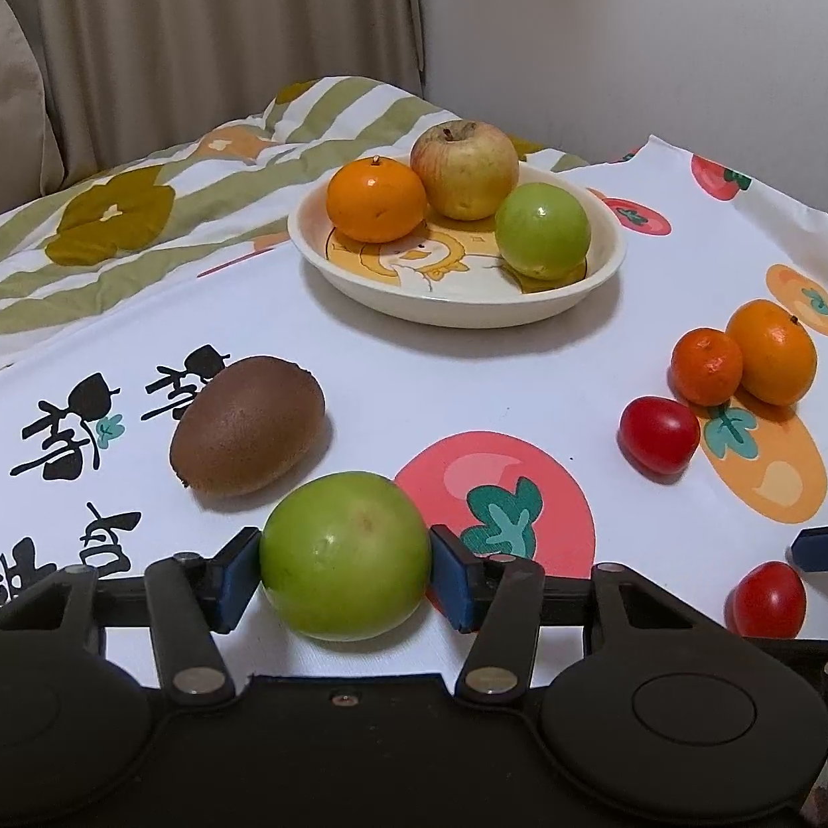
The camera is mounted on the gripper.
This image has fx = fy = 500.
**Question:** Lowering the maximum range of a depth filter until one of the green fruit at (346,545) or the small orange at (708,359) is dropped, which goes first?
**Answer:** The small orange

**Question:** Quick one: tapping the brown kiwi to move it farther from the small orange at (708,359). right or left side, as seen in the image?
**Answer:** Right

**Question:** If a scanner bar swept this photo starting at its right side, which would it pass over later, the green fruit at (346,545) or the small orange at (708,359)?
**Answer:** The green fruit

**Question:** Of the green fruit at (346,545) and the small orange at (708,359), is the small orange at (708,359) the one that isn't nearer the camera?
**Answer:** Yes

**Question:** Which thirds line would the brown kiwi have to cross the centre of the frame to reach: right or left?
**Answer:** Right

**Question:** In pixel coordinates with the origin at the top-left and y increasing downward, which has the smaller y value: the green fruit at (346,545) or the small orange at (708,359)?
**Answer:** The small orange

